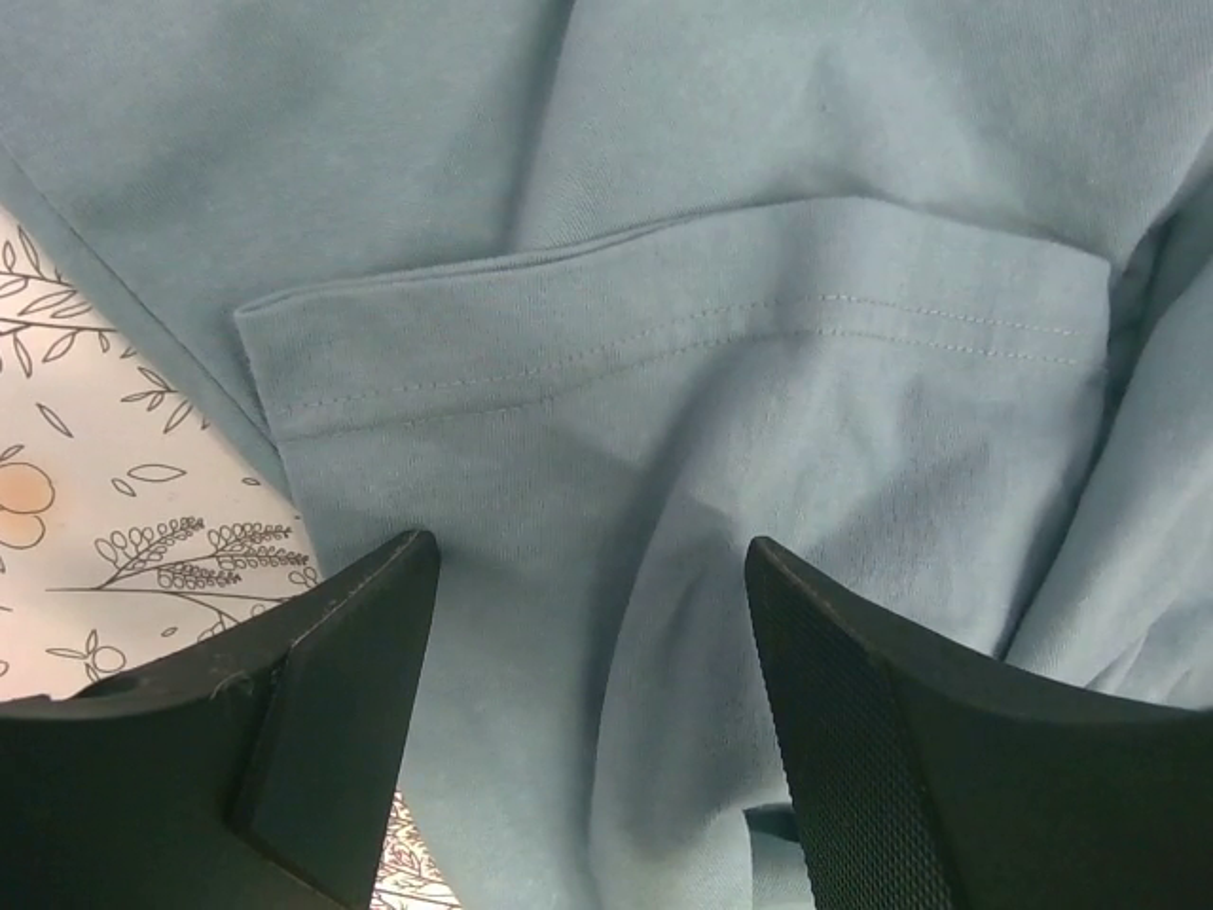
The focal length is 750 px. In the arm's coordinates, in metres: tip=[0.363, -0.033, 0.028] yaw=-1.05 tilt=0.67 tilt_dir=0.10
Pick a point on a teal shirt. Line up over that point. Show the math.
Teal shirt: pixel (599, 292)
Where the gripper would land: (563, 526)
Gap right in the image ≈ 0.006 m
Gap up in the image ≈ 0.049 m
Image right, in the arm's axes = (cos(yaw), sin(yaw)) = (cos(-1.05), sin(-1.05)) = (0.498, -0.867)
Image up, in the arm's axes = (-sin(yaw), cos(yaw)) = (0.867, 0.498)
Move = gap right × image right + gap up × image up = 0.006 × (0.498, -0.867) + 0.049 × (0.867, 0.498) = (0.045, 0.019) m
New position = tip + move = (0.363, -0.033) + (0.045, 0.019) = (0.408, -0.014) m
Length of the move = √(0.045² + 0.019²) = 0.049 m
Already lined up (within 0.02 m)? 0.049 ≥ 0.02, so no
